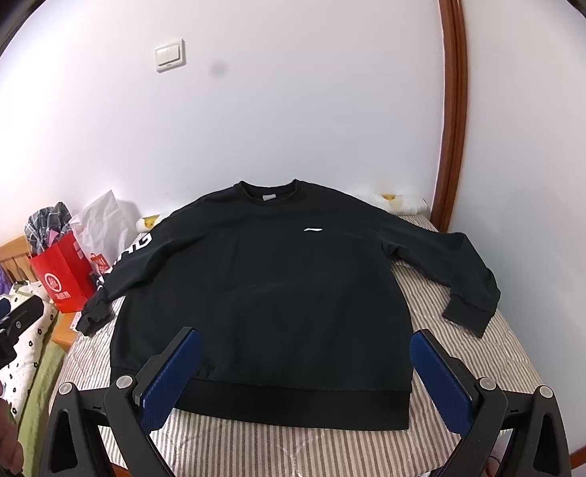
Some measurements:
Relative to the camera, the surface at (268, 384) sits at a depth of 11.1 inches.
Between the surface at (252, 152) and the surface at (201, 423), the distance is 26.4 inches.
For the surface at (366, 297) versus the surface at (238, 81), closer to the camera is the surface at (366, 297).
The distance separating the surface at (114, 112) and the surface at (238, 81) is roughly 16.5 inches.
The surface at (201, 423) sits 9.5 inches from the camera.
